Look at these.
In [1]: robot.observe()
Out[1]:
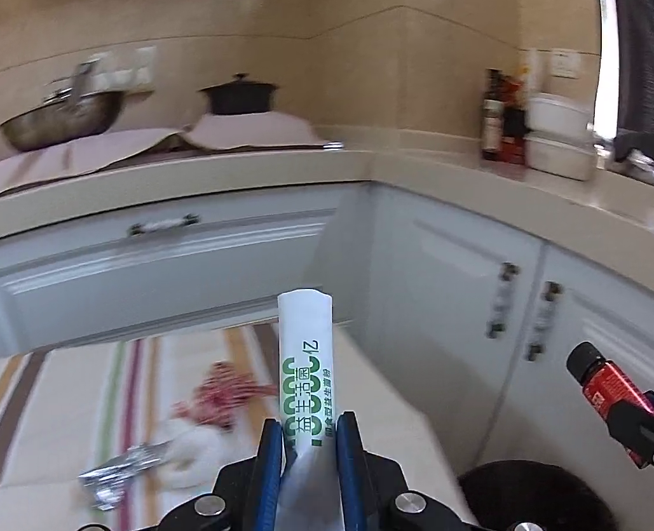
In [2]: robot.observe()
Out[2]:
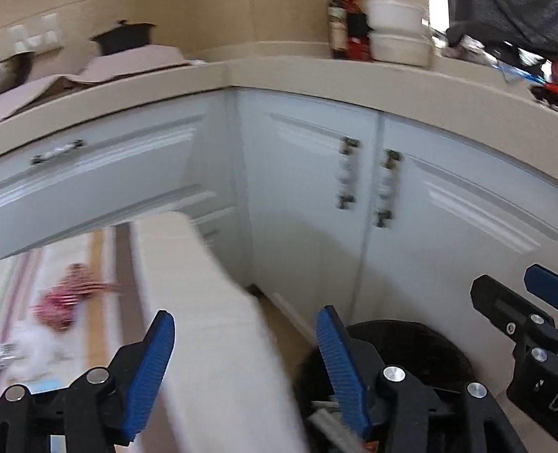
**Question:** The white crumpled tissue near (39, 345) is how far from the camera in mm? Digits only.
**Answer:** 161

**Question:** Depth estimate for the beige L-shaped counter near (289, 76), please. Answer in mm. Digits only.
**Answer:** 466

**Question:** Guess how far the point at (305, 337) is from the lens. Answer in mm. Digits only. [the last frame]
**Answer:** 822

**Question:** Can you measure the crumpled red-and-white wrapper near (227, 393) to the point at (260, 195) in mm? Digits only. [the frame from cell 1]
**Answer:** 452

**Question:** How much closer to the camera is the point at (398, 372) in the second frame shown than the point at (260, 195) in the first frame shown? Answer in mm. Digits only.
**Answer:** 609

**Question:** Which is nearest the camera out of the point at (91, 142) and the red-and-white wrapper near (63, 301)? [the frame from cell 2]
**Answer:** red-and-white wrapper near (63, 301)

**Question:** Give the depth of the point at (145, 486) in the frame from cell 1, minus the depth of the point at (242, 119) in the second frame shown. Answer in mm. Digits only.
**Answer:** -464

